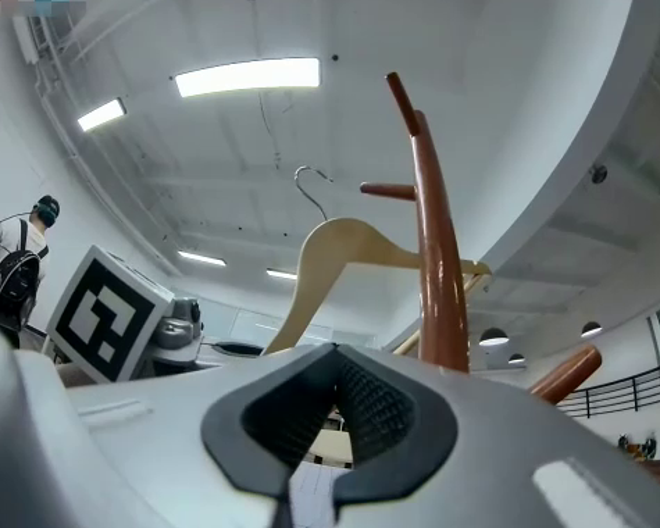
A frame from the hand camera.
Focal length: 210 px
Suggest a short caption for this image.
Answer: Gripper near a wooden hanger and stand
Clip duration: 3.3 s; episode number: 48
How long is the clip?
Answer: 3.3 s
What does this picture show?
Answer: It shows a wide-angle view from a gripper looking up at a wooden clothes hanger and a reddish-brown stand with pegs in a bright white room.
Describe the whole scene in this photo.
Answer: A gripper with black, textured fingers is in the foreground, facing a glossy reddish-brown stand with pegs and a light wooden clothes hanger with a metal hook. To the left are a box with a black and white square marker and a person in a cap wearing a black backpack. The room is large and white, with bright rectangular ceiling lights and a black railing on the right.
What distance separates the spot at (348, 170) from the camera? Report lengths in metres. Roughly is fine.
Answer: roughly 2.6 m
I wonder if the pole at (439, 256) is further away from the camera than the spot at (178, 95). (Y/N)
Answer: N
